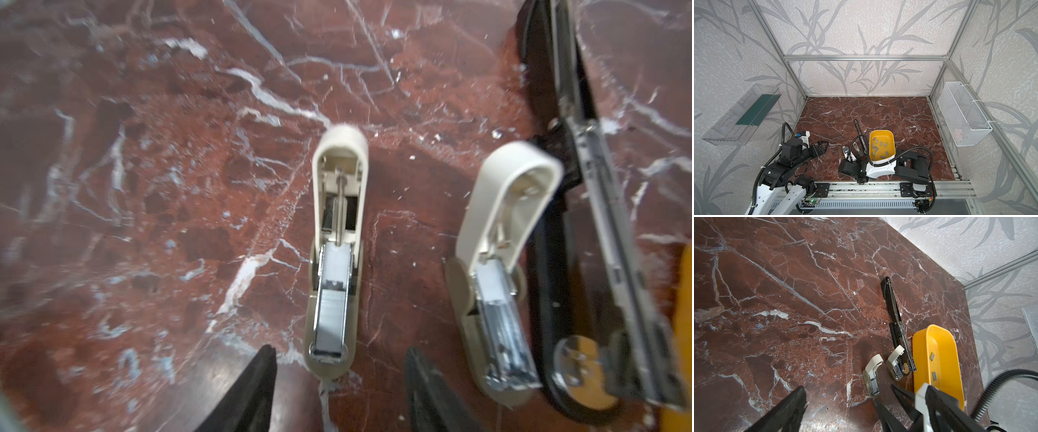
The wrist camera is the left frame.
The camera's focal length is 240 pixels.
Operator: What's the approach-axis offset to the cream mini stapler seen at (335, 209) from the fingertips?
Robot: Close to 0.043m.
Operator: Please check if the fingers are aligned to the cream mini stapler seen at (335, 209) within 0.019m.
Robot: no
